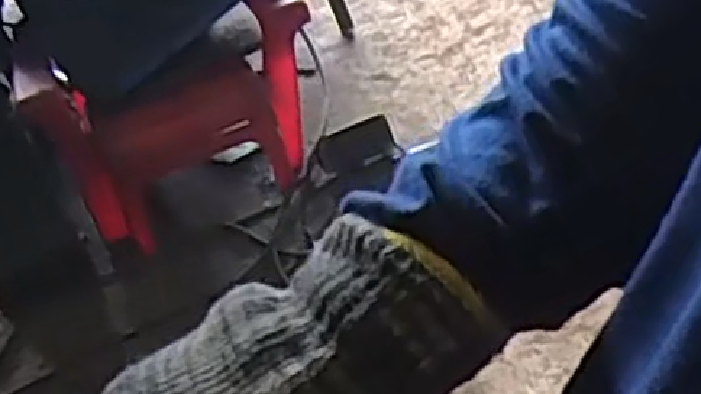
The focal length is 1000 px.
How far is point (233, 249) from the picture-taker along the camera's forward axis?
1676 mm

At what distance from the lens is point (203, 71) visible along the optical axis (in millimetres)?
1590

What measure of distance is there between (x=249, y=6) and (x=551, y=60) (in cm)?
128.7

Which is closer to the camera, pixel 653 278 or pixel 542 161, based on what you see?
pixel 653 278

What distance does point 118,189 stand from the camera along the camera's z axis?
158.6cm

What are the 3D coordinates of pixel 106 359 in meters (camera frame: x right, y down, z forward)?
(-0.375, 0.250, 1.528)

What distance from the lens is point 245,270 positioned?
1.690 metres

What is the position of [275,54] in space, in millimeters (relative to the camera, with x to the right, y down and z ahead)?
(-123, -233, 1635)

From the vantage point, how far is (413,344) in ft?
1.038

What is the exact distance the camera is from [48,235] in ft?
5.050

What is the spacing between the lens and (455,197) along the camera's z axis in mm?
332

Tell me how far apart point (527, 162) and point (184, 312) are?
4.291ft

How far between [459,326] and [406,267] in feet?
0.084

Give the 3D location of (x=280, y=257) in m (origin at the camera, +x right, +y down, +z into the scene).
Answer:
(-0.115, 0.098, 1.630)

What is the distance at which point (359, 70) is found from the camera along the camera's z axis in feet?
6.348

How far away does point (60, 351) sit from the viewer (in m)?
1.516

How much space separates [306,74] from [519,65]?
1.549 meters

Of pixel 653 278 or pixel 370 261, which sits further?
pixel 370 261

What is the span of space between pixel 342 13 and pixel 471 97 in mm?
330
